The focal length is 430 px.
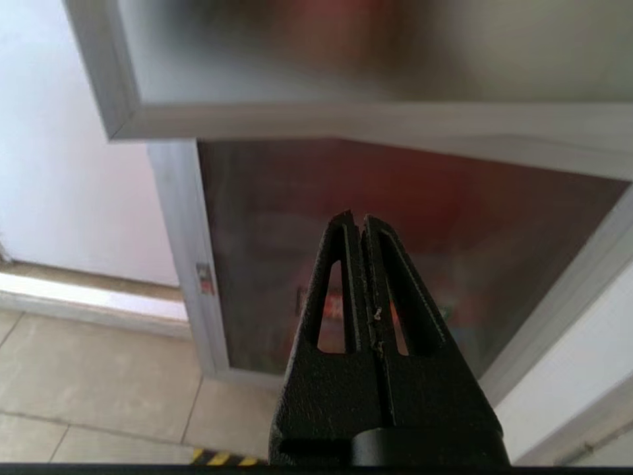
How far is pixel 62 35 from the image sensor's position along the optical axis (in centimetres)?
70.2

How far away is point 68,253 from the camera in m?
1.115

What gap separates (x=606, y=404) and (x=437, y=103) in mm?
494

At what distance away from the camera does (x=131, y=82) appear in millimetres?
329

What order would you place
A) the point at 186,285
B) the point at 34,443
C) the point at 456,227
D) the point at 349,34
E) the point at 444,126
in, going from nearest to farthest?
the point at 349,34 → the point at 444,126 → the point at 456,227 → the point at 186,285 → the point at 34,443

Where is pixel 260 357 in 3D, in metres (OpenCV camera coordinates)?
(-0.120, 0.259, 0.932)

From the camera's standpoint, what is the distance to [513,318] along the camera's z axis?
0.716 meters

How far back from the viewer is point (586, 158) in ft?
1.611

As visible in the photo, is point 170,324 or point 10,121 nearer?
point 10,121

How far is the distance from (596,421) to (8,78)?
3.636 ft

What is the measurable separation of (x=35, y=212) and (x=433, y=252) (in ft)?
3.046

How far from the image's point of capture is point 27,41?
717 millimetres

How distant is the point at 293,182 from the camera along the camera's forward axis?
0.578 metres

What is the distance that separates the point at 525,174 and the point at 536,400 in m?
0.483

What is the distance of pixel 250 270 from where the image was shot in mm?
724

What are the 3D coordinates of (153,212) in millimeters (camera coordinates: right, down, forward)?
(-364, -56, 966)

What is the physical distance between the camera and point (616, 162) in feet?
1.608

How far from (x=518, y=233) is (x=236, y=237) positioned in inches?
16.25

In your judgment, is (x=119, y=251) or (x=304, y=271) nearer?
(x=304, y=271)

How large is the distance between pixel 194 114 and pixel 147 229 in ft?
2.364

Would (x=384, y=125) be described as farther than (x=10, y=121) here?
No

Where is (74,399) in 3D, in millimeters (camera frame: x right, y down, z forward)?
(-635, 425, 1126)

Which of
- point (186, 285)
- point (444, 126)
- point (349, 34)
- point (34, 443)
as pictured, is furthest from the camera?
point (34, 443)
